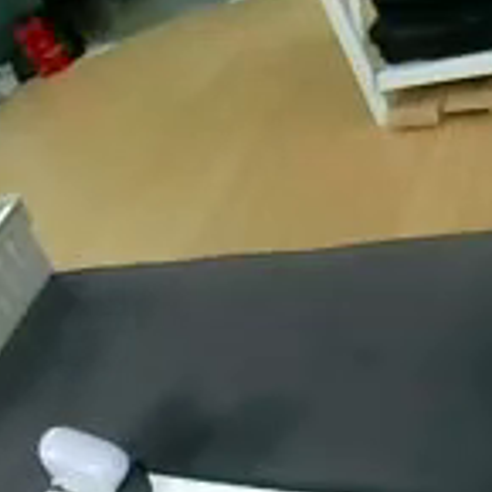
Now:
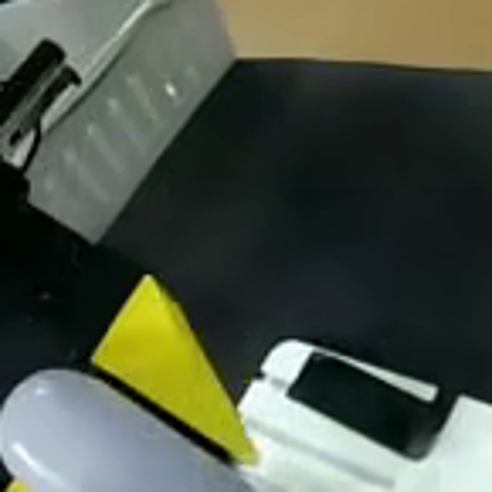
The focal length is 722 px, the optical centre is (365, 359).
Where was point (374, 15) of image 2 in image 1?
[227, 214]
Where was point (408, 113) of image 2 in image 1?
[159, 298]
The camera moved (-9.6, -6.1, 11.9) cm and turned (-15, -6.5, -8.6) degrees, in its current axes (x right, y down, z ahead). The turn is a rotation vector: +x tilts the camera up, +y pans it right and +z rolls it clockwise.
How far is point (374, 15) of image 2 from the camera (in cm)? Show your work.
Same point in image 1: (227, 214)
Lens distortion: too large to triangulate
Estimated depth: about 179.1 cm
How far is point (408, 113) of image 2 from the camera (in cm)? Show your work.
Same point in image 1: (159, 298)
Lens distortion: too large to triangulate
Estimated depth: about 36.1 cm
